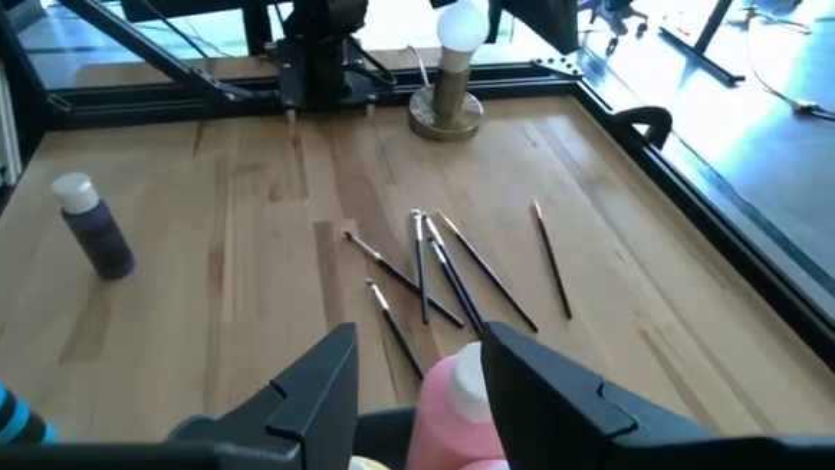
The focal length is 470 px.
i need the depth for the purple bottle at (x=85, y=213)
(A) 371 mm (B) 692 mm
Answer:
(A) 371 mm
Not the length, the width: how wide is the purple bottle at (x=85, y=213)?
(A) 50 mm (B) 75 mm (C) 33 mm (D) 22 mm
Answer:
(C) 33 mm
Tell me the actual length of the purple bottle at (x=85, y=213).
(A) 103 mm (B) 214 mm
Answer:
(A) 103 mm
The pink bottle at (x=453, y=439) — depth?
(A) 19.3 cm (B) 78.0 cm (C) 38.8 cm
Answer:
(A) 19.3 cm
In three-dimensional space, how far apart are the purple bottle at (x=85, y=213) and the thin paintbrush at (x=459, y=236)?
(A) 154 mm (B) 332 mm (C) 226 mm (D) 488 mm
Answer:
(B) 332 mm
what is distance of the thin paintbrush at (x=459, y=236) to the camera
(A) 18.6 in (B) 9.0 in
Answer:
(A) 18.6 in
